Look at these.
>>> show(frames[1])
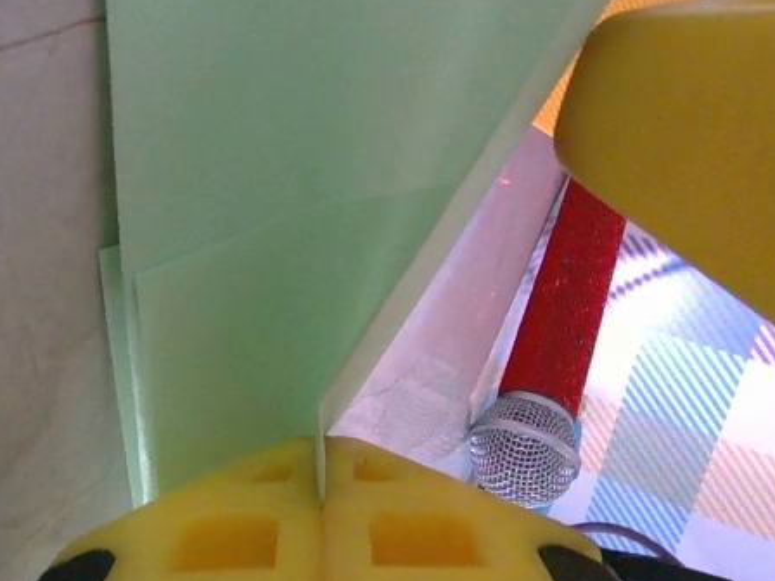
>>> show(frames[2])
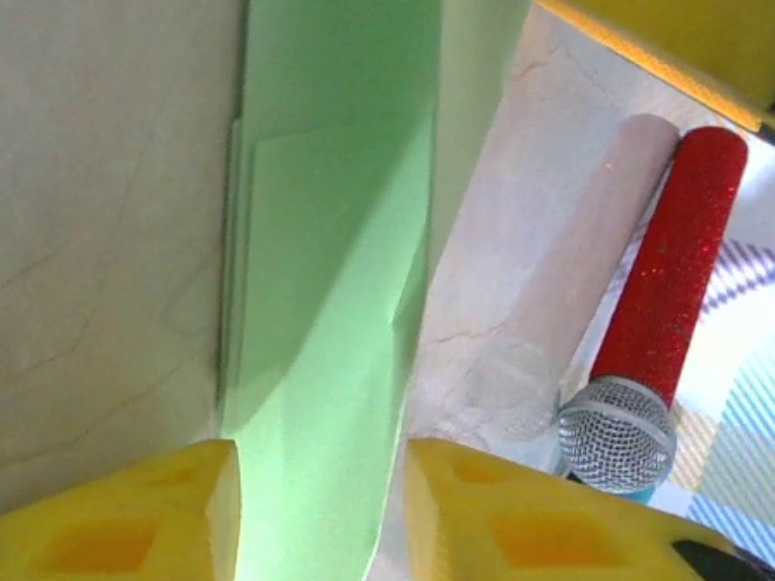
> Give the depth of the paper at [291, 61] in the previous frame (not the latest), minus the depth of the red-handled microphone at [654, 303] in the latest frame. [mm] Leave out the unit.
-278
